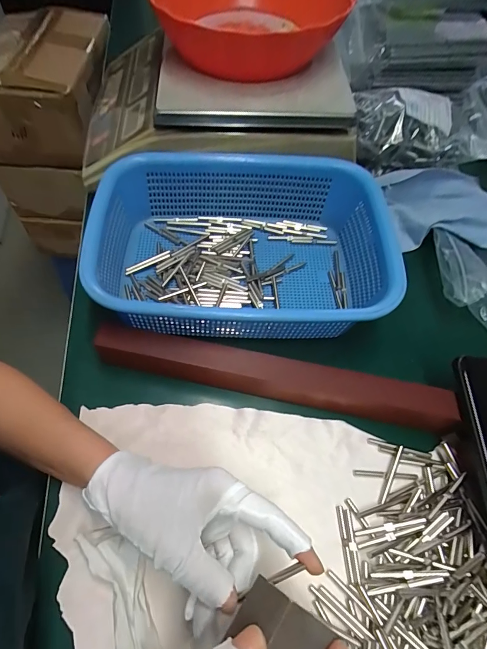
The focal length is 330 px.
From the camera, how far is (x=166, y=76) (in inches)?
15.23

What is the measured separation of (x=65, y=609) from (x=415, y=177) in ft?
1.851

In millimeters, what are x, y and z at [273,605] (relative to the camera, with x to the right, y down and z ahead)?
(15, 146, 154)

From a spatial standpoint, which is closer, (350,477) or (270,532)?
(270,532)

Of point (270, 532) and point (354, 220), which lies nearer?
point (270, 532)

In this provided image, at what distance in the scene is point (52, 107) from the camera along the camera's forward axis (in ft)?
1.687

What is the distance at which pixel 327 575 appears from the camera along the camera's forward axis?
0.775ft

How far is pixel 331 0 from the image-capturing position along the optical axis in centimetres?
51.6

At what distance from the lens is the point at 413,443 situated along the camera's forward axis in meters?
0.309

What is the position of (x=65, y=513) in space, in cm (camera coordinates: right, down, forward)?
(-14.5, 15.4, 23.3)

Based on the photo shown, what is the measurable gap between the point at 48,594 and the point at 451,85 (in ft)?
2.423

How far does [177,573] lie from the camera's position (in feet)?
0.539

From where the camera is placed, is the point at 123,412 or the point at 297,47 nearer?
the point at 123,412

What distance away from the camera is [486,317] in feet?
1.256

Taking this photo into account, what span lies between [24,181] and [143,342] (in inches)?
21.34

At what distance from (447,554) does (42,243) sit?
0.845 metres

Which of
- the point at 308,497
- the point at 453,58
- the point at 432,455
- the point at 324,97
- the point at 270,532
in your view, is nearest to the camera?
the point at 270,532

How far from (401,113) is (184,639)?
54.9cm

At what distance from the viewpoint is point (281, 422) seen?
0.987 ft

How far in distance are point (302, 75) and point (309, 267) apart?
8.18 inches

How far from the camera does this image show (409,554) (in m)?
0.243

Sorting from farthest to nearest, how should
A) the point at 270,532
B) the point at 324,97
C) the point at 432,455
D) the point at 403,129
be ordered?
the point at 403,129
the point at 324,97
the point at 432,455
the point at 270,532

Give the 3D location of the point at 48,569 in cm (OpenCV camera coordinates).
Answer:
(-14.8, 18.7, 21.1)
